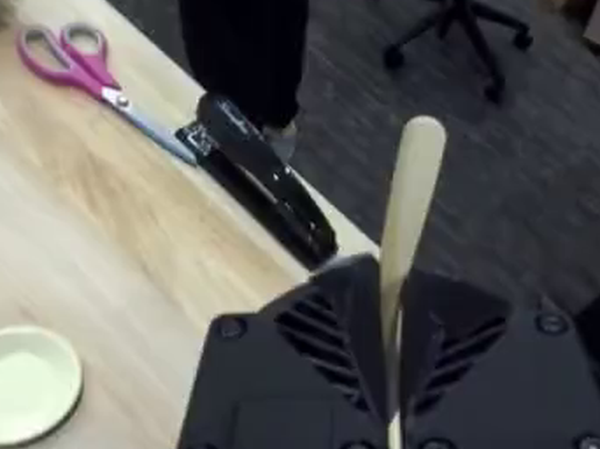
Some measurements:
Which one is more distant from the lens: the pale-yellow round plate or the black stapler near (x=241, y=162)?
black stapler
From the image, estimate how long the black stapler near (x=241, y=162) really is. Measure in m. Roughly is fine.
0.17
